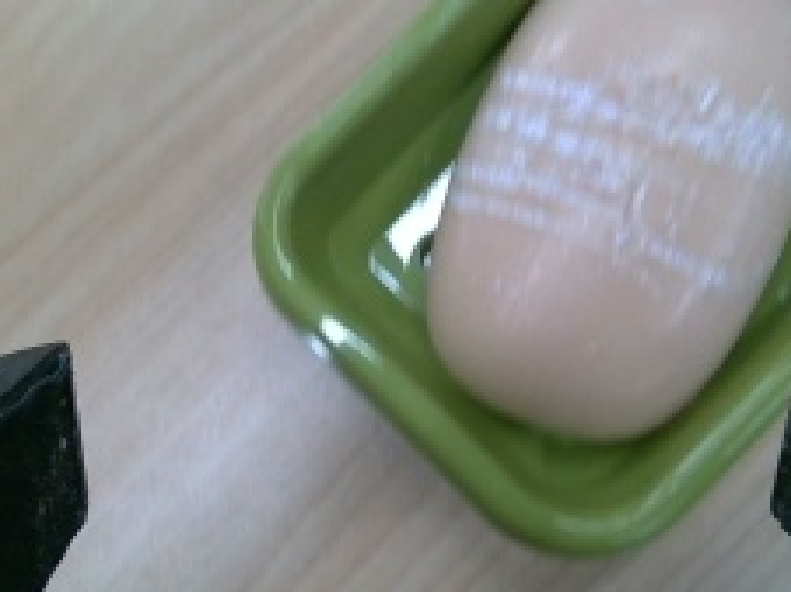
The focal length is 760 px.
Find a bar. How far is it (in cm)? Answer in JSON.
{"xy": [624, 190], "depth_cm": 12.3}
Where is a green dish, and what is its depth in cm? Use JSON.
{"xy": [344, 169], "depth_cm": 14.9}
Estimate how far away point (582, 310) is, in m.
0.124
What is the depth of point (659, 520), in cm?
12.2
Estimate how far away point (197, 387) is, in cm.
17.4
